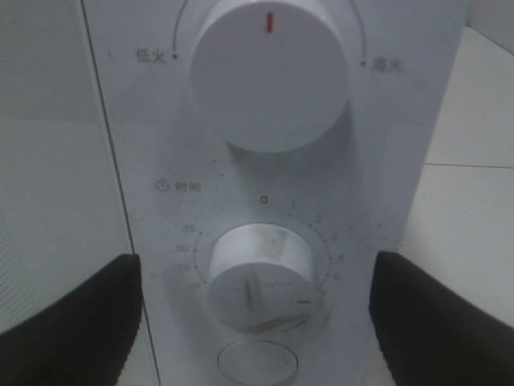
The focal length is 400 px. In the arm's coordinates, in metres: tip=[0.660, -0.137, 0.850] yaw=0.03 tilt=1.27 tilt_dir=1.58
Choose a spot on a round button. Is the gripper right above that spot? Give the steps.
Round button: at (257, 361)
Spot straight below the gripper: (256, 294)
Gap right in the image ≈ 0.006 m
Gap up in the image ≈ 0.014 m (as if seen from straight overhead; perspective puts the point's pixel below the landing spot)
Image right, in the arm's axes = (cos(yaw), sin(yaw)) = (cos(0.03), sin(0.03)) = (1.000, 0.030)
Image up, in the arm's axes = (-sin(yaw), cos(yaw)) = (-0.030, 1.000)
Move = gap right × image right + gap up × image up = 0.006 × (1.000, 0.030) + 0.014 × (-0.030, 1.000) = (0.006, 0.014) m
New position = tip + move = (0.660, -0.137) + (0.006, 0.014) = (0.666, -0.123) m
Length of the move = √(0.006² + 0.014²) = 0.015 m
Lined up (within 0.02 m)? 0.015 < 0.02, so yes
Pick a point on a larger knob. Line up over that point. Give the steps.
Larger knob: at (271, 76)
Spot straight below the gripper: (256, 294)
Gap right in the image ≈ -0.002 m
Gap up in the image ≈ 0.009 m
Image right, in the arm's axes = (cos(yaw), sin(yaw)) = (cos(0.03), sin(0.03)) = (1.000, 0.030)
Image up, in the arm's axes = (-sin(yaw), cos(yaw)) = (-0.030, 1.000)
Move = gap right × image right + gap up × image up = -0.002 × (1.000, 0.030) + 0.009 × (-0.030, 1.000) = (-0.002, 0.009) m
New position = tip + move = (0.660, -0.137) + (-0.002, 0.009) = (0.658, -0.128) m
Length of the move = √((-0.002)² + 0.009²) = 0.009 m
Lined up before moving (within 0.02 m)? 0.009 < 0.02, so yes
